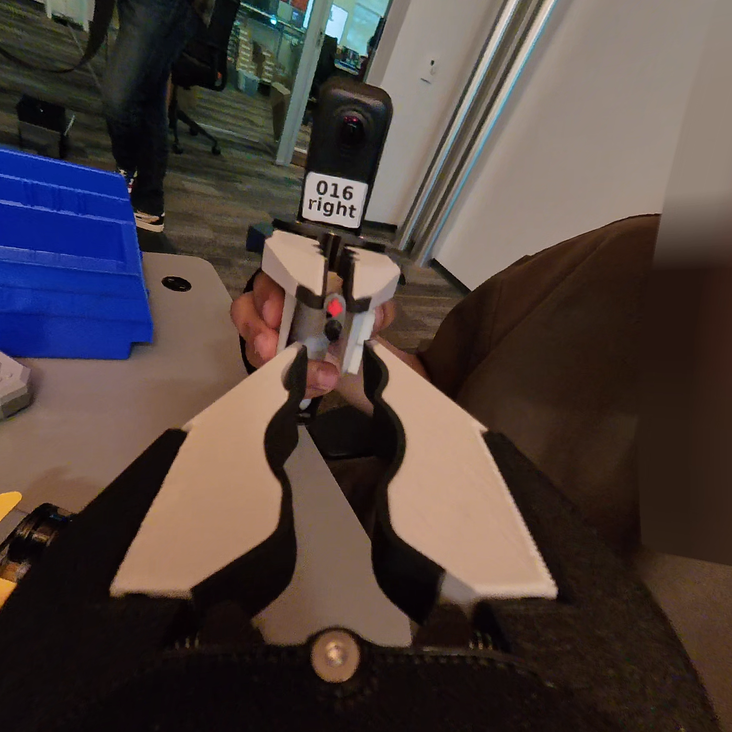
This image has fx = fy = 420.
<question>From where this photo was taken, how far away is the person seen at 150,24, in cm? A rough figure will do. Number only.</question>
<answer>150</answer>
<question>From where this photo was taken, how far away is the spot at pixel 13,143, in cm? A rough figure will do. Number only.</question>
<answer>221</answer>
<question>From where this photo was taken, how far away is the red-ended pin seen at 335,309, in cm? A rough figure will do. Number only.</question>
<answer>15</answer>
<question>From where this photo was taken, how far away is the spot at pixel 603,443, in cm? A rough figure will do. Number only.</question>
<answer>29</answer>
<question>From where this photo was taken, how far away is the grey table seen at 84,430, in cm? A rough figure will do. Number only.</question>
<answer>32</answer>
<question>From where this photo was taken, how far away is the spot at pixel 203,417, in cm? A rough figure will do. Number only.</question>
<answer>10</answer>
